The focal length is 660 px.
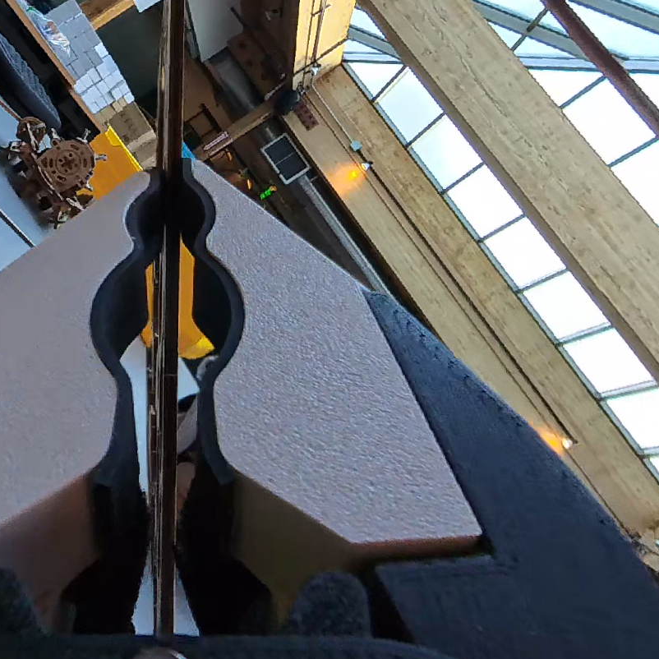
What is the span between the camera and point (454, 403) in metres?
0.086

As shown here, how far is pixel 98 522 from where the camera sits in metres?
0.072

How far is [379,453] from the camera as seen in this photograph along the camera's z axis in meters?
0.079

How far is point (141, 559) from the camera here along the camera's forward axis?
21.9cm

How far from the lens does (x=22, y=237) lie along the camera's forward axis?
0.494m
